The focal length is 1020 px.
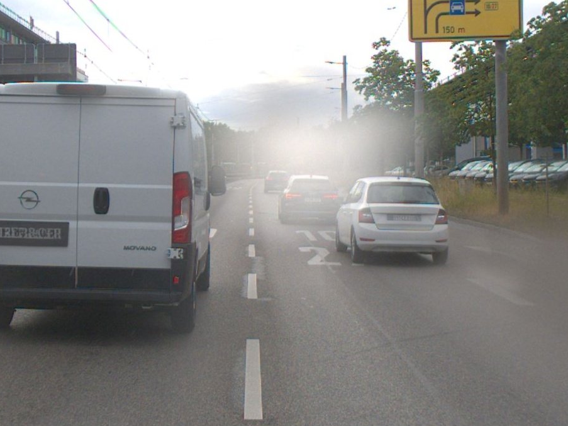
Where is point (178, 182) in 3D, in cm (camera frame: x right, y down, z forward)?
(-86, -23, 825)

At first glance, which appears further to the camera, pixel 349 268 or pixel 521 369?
pixel 349 268

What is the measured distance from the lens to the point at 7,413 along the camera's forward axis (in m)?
6.32

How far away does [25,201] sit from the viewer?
814 cm

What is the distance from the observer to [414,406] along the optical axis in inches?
266

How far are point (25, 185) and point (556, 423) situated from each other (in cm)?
439

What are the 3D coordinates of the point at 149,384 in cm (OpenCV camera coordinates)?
(-103, 125, 777)

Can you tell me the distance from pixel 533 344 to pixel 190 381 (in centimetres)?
354

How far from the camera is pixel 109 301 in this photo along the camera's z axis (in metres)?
8.15

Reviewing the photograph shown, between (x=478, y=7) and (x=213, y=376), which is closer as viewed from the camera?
(x=213, y=376)

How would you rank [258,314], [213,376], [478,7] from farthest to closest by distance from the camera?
[478,7], [258,314], [213,376]

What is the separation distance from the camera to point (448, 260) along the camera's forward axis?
55.8ft

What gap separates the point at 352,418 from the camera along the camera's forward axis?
6486 mm

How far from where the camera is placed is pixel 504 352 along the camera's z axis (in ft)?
29.1

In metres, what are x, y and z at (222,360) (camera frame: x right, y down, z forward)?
(-0.50, 1.12, 8.17)

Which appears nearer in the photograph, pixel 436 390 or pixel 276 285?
pixel 436 390

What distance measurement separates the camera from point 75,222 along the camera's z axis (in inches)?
323

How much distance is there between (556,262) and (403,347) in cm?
955

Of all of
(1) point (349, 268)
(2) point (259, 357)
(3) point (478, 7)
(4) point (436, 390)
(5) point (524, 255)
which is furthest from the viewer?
(3) point (478, 7)

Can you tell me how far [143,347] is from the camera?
28.3 ft

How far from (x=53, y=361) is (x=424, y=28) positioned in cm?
2319

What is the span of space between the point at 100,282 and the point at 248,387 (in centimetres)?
164

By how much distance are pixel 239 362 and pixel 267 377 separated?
533 mm
